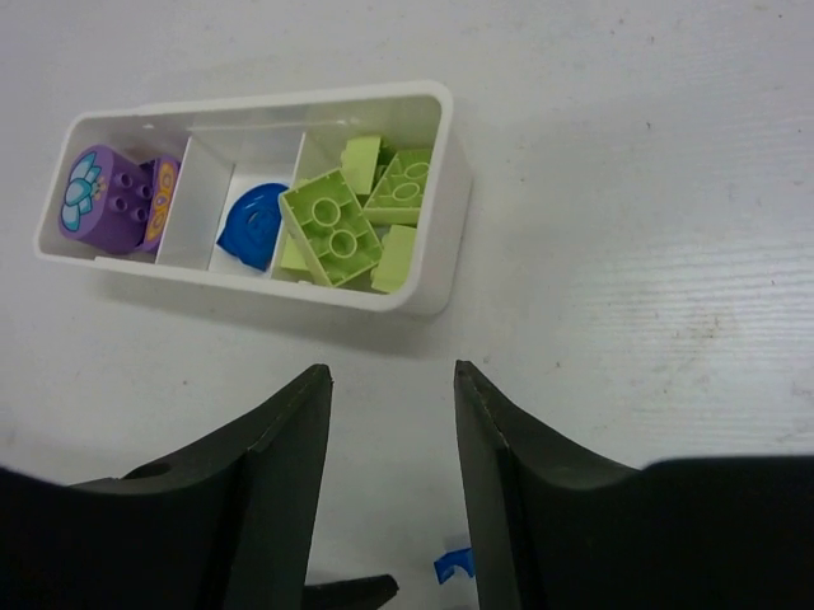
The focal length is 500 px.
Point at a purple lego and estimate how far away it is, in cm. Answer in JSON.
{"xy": [108, 193], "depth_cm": 29.8}
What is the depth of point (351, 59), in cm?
31.1
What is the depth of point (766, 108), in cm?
20.8
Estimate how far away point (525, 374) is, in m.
0.23
